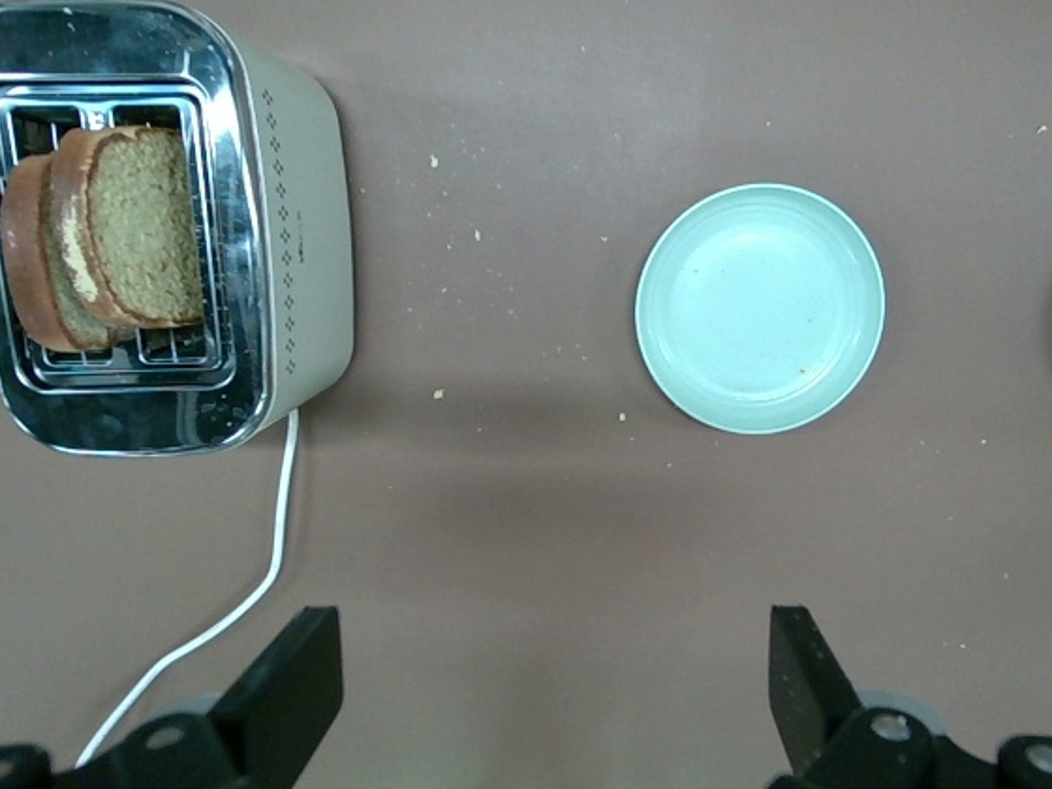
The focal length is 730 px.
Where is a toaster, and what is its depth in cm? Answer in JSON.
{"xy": [98, 57], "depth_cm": 37.2}
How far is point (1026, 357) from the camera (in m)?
0.61
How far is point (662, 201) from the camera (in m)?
0.57
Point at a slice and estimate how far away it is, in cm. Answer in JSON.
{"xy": [119, 179], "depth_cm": 36.3}
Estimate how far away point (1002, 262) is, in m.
0.59
